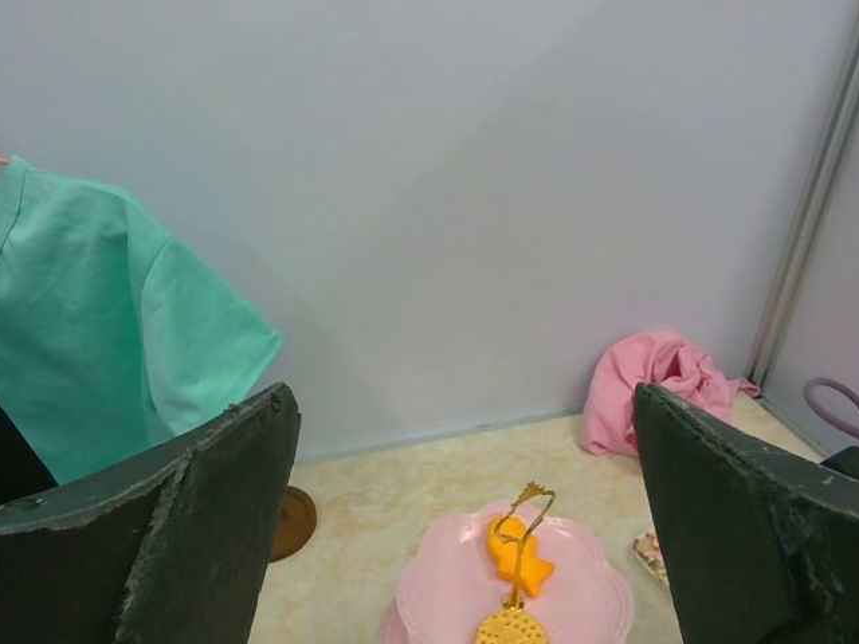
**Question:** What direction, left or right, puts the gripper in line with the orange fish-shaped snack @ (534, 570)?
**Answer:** right

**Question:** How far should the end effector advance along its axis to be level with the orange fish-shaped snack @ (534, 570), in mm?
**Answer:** 45

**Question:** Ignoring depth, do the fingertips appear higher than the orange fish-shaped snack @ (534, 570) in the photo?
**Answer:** yes

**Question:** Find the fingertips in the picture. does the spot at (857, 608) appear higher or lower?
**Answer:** lower

